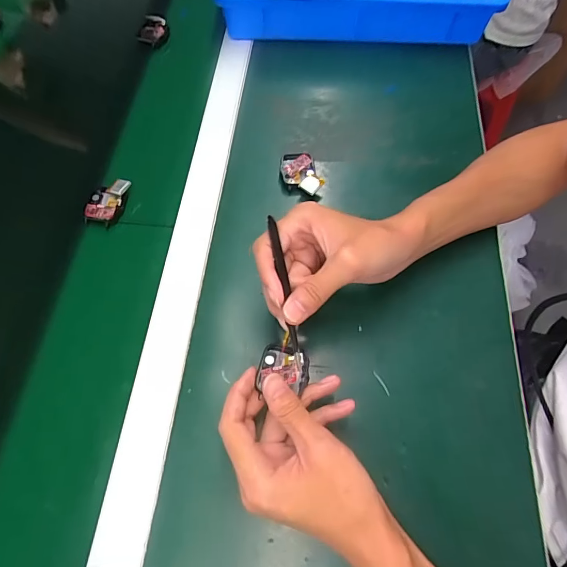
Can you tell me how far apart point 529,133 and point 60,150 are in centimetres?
110.4

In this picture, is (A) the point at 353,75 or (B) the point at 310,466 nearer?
(B) the point at 310,466

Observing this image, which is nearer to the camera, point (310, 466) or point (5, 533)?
point (310, 466)

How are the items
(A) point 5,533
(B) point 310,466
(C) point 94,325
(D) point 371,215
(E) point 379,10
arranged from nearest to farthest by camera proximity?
1. (B) point 310,466
2. (A) point 5,533
3. (C) point 94,325
4. (D) point 371,215
5. (E) point 379,10

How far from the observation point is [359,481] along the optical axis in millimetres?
259

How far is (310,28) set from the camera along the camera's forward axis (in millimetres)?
523

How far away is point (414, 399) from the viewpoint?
0.347 metres

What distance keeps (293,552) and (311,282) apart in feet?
0.663

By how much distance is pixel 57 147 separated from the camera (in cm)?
107.0

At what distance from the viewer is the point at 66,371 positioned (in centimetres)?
37.2

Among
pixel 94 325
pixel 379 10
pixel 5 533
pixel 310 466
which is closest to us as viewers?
pixel 310 466

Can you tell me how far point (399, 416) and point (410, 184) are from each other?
25.8cm

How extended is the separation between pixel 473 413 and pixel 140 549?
286 mm

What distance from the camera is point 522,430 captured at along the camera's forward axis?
13.14 inches

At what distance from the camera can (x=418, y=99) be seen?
20.05 inches

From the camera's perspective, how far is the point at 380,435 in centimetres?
33.6

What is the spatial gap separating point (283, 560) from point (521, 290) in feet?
2.929

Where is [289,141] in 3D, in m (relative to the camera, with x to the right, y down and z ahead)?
(0.007, -0.168, 0.473)

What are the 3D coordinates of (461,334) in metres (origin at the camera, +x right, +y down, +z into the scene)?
(0.167, 0.048, 0.373)

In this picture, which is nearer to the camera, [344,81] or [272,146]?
[272,146]

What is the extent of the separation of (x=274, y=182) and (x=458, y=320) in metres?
0.245

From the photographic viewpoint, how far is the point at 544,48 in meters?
0.944

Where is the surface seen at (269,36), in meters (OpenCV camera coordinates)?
(-0.019, -0.335, 0.541)
